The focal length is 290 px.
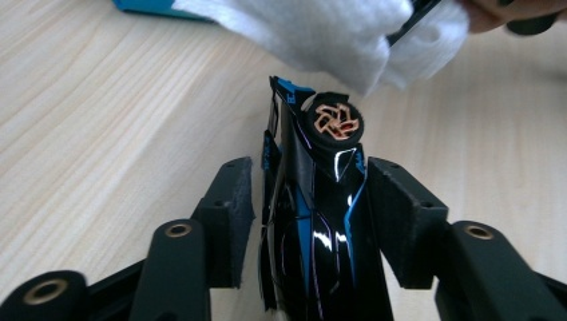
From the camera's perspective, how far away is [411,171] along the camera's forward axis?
178 mm

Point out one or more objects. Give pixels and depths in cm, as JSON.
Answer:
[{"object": "glossy black-and-blue toy car", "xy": [314, 221], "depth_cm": 8.1}, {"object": "copper-spoked wheel", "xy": [334, 121], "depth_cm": 9.2}]

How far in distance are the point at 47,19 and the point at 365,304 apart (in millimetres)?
267

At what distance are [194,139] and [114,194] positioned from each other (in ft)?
0.17

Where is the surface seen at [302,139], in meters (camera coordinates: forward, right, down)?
(0.090, 0.006, -0.007)

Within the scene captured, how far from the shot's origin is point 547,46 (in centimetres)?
25.5

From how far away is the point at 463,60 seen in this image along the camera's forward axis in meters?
0.23

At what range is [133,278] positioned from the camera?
0.06m

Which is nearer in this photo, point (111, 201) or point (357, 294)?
point (357, 294)

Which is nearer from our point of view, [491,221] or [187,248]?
[187,248]

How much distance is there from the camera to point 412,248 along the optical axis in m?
0.07

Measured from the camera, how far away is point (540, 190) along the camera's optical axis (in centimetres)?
18.1

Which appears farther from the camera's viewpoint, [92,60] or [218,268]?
[92,60]

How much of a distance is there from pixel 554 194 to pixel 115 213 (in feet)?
0.84

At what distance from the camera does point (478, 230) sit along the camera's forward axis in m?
0.07

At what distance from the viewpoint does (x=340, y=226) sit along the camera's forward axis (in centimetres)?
8.1

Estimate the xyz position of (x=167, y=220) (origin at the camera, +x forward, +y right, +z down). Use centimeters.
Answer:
(14.7, -5.9, 3.0)

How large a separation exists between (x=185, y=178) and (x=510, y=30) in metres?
0.20
